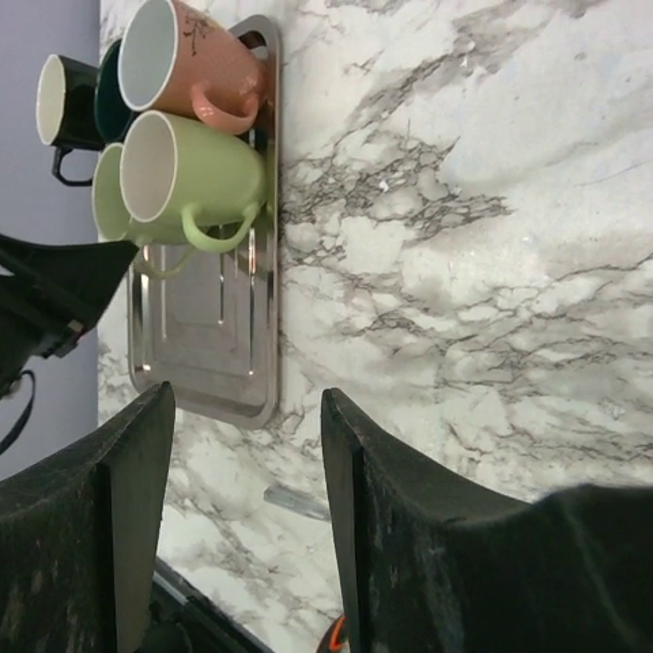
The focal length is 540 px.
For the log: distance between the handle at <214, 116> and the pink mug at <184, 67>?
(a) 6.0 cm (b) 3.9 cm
(b)
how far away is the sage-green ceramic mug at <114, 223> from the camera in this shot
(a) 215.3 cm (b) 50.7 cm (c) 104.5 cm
(b)
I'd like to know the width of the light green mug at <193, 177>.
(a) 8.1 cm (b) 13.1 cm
(a)
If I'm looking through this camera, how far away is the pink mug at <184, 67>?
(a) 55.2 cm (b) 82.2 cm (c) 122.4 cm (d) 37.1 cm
(d)
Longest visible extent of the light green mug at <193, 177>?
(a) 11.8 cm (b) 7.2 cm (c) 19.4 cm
(a)
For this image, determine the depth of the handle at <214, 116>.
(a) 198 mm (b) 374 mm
(b)
